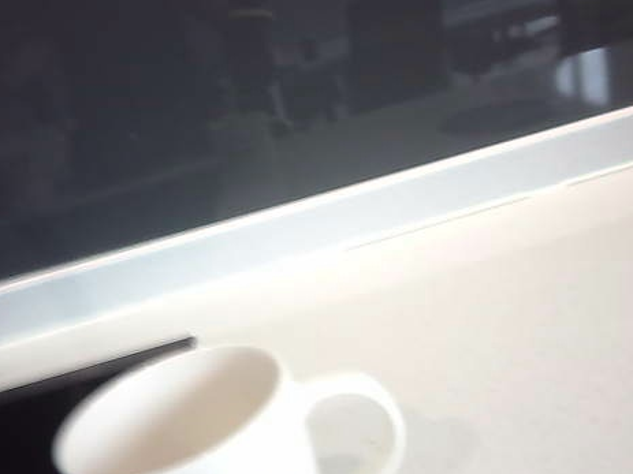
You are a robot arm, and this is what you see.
How far is the handle at <367, 429> from where the picture was taken?
A) 687 mm
B) 334 mm
C) 479 mm
D) 985 mm
B)

Report the depth value at the surface at <457, 124>.
A) 83 mm
B) 161 mm
C) 311 mm
D) 604 mm
D)

Looking at this photo, what's the depth of the surface at <380, 383>?
A) 371 mm
B) 721 mm
A)

Range to the surface at <250, 97>?
A) 192 mm
B) 333 mm
C) 579 mm
D) 1005 mm
C)

How far back from the lens is the surface at <233, 287>?
A) 577 mm
B) 2634 mm
C) 1233 mm
A)

Depth estimate for the surface at <345, 122>, please.
A) 208 mm
B) 123 mm
C) 593 mm
D) 351 mm
C)

